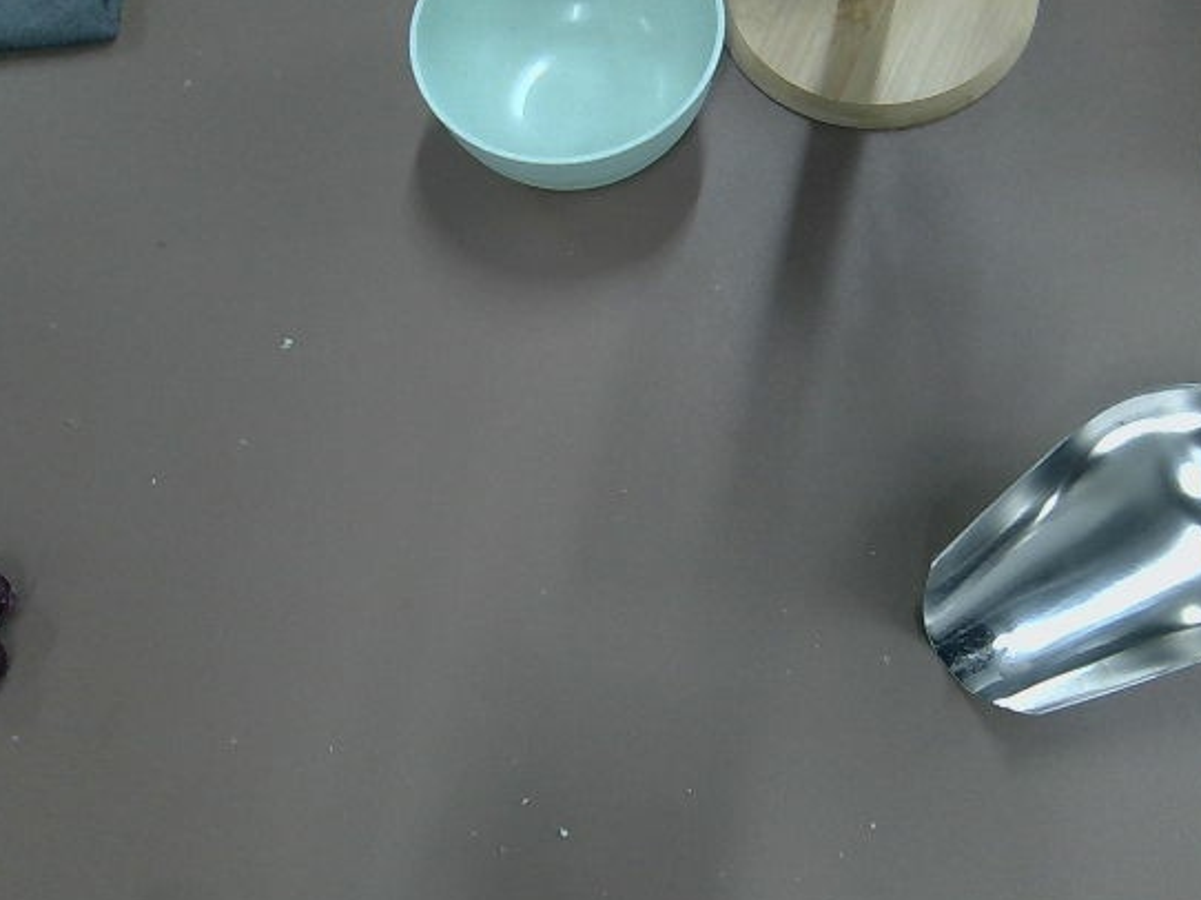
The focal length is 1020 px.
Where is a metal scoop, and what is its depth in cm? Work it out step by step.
Pixel: (1166, 537)
Edges: (1096, 418), (1184, 666)
Span in the image = √((1184 − 1096)² + (666 − 418)²) = 263 px
Physical span ≈ 9.7 cm
Depth = focal length × physical span ÷ span in the image = 1020 × 9.7 ÷ 263 = 37.6 cm
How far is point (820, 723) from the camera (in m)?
0.402
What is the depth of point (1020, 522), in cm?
39.3
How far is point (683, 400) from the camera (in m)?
0.445
